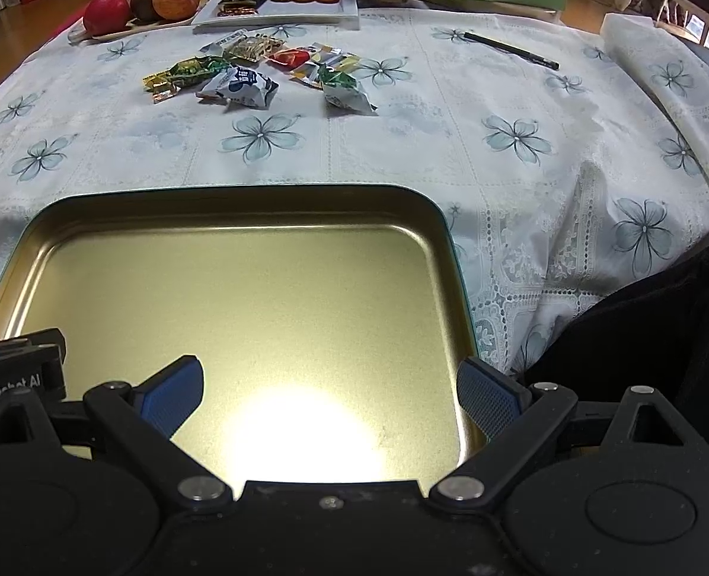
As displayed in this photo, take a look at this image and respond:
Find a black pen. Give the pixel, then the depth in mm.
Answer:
[511,50], 537 mm

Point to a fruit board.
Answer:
(134, 25)

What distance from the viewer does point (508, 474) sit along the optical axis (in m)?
0.062

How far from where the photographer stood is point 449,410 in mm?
241

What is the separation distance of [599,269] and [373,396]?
0.240m

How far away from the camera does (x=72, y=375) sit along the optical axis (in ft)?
0.784

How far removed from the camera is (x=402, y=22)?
0.581 m

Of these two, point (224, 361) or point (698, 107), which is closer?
point (224, 361)

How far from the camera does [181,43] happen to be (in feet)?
1.750

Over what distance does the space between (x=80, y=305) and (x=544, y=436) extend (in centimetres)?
30.1

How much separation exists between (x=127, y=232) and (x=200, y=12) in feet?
1.543

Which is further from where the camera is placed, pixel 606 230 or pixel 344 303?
pixel 606 230

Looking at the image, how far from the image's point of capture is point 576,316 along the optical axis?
35.5cm

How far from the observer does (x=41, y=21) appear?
160.6 centimetres

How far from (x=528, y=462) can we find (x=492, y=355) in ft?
0.724

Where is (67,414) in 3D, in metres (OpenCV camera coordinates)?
(-0.059, 0.028, 0.076)

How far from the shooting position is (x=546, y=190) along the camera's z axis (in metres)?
0.365

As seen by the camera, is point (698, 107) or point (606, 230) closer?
point (606, 230)

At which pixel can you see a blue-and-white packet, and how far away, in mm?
(241, 87), 409 mm

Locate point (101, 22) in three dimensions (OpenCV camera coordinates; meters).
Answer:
(-0.407, -0.422, 0.532)
